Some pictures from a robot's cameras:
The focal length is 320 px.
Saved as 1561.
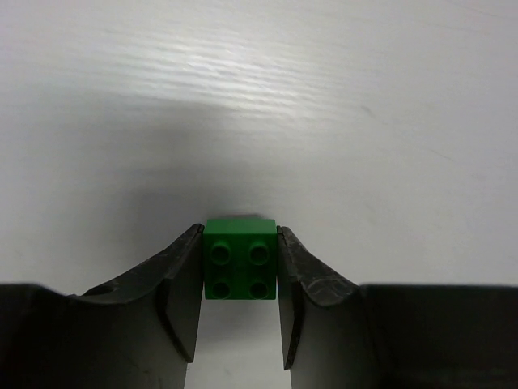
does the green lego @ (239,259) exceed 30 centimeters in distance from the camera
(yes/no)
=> no
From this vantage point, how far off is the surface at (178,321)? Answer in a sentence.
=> Relative to the camera, the surface at (178,321) sits at a depth of 9.2 centimeters.
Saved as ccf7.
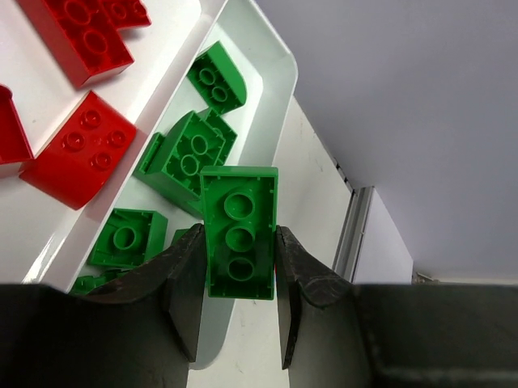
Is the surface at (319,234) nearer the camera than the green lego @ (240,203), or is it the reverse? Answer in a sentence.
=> Between the surface at (319,234) and the green lego @ (240,203), the one that comes first in depth is the green lego @ (240,203).
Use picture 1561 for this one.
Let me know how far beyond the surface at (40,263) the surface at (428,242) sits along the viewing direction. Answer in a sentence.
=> The surface at (428,242) sits deeper in the scene than the surface at (40,263), by 3.9 centimeters.
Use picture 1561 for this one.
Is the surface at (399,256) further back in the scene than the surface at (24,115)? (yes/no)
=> yes
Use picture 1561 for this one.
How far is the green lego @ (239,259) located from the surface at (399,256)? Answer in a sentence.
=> The vector from the green lego @ (239,259) to the surface at (399,256) has a length of 10.5 centimeters.
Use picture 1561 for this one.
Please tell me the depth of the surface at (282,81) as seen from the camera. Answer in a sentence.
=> The distance from the camera to the surface at (282,81) comes out to 14.9 centimeters.
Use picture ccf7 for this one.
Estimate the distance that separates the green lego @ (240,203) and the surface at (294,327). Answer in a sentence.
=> The distance separating the green lego @ (240,203) and the surface at (294,327) is roughly 6.4 centimeters.
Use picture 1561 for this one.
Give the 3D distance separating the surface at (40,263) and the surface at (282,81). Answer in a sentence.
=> Going straight from the surface at (40,263) to the surface at (282,81) covers 14.2 centimeters.
